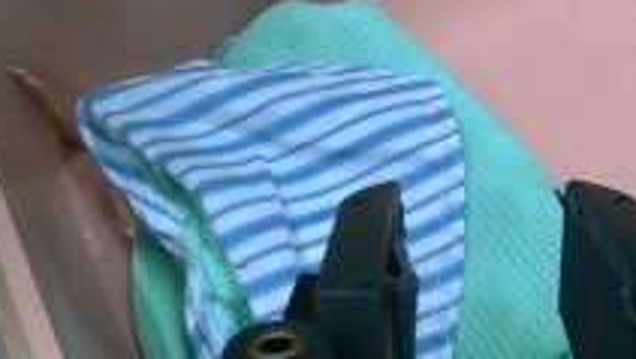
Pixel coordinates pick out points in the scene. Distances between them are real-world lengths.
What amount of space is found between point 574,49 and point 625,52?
2.0cm

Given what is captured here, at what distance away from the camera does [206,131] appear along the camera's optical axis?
0.204 m

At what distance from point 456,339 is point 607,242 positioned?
0.105m

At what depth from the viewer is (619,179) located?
0.704 feet

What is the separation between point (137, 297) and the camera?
0.676 ft

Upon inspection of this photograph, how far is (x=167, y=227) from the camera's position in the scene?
0.194 metres

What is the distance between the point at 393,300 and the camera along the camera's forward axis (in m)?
0.079

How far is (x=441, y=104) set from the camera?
0.205m

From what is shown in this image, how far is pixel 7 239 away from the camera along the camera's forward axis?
17.2cm

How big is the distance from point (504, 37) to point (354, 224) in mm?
186

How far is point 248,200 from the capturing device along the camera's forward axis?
0.185 m

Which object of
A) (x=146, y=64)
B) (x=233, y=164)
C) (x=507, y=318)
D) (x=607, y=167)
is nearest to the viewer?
(x=507, y=318)

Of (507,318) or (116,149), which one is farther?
(116,149)

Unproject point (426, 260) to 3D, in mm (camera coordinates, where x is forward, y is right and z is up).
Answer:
(184, 31, -23)

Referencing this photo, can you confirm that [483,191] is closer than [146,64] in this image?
Yes

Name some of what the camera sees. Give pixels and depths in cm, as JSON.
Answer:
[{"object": "striped cloth", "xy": [284, 152], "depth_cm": 20.2}]

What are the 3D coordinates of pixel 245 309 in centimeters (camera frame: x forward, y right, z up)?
(18.2, -1.9, -3.5)

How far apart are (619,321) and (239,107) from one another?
0.493 ft
